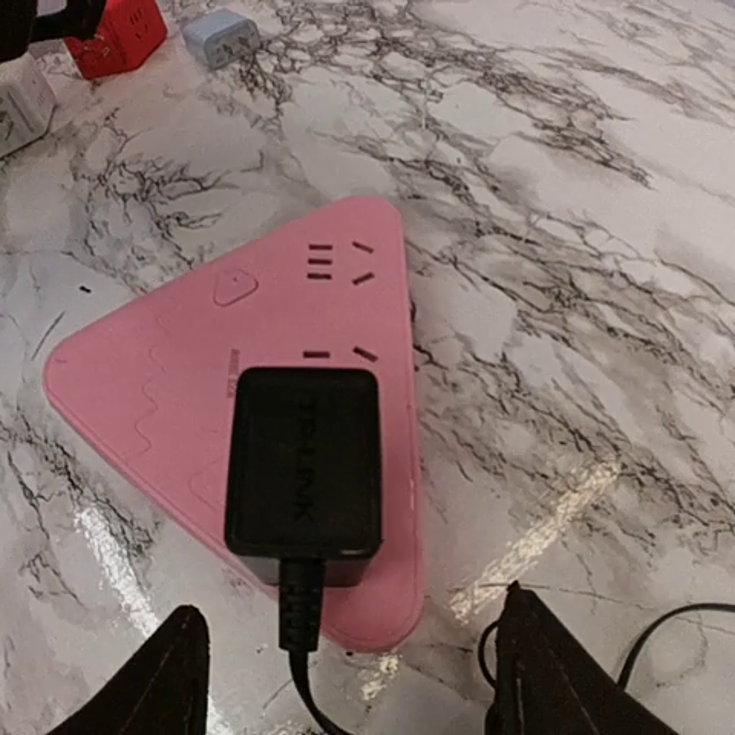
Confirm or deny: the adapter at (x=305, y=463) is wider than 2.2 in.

no

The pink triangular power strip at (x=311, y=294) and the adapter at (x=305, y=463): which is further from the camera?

the pink triangular power strip

